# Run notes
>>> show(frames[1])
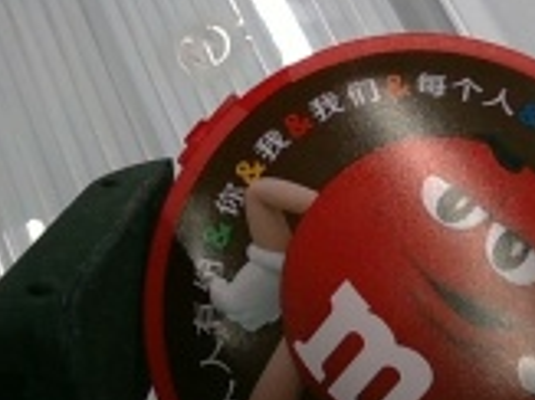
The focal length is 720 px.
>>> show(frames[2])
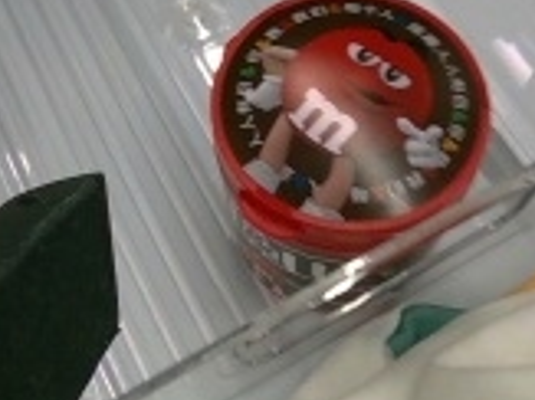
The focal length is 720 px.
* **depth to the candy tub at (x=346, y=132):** 15.4 centimetres
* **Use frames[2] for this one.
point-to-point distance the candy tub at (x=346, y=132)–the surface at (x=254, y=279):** 8.3 centimetres
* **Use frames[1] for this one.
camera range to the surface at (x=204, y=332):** 7.5 centimetres
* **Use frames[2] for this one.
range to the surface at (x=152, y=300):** 22.3 centimetres
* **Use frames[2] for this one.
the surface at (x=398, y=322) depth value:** 20.6 centimetres
